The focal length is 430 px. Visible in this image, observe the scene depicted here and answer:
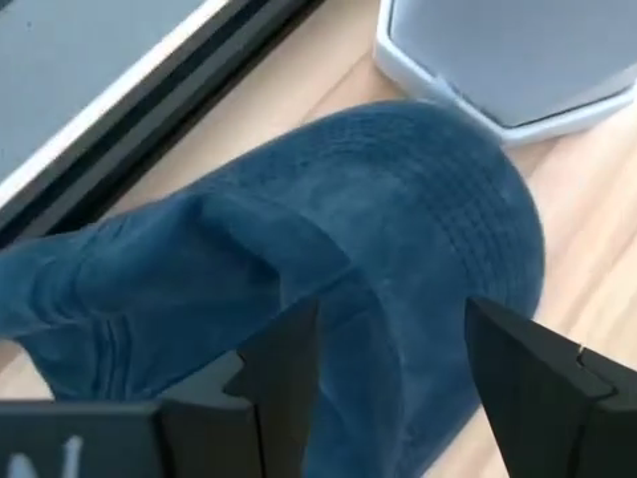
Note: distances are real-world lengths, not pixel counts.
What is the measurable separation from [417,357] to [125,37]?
173mm

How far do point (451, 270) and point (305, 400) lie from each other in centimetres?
6.7

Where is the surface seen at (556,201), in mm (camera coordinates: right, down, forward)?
(107, -17, 183)

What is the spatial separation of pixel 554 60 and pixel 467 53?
32 millimetres

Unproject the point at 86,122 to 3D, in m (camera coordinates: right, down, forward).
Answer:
(-0.087, -0.044, 0.171)

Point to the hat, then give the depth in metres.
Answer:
(366, 186), 0.133 metres

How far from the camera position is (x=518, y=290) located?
5.63 inches

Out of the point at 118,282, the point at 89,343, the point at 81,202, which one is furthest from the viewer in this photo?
the point at 81,202

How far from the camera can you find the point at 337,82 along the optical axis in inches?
7.59

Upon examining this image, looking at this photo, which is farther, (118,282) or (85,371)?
(85,371)

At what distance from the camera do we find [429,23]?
0.162 meters

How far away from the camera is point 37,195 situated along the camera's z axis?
172 mm

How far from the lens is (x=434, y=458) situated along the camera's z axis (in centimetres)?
14.6

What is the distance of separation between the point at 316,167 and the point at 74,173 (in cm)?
9.8

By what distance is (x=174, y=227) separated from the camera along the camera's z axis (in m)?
0.119

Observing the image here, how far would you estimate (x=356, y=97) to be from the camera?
19.2 centimetres

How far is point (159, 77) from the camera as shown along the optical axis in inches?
6.98
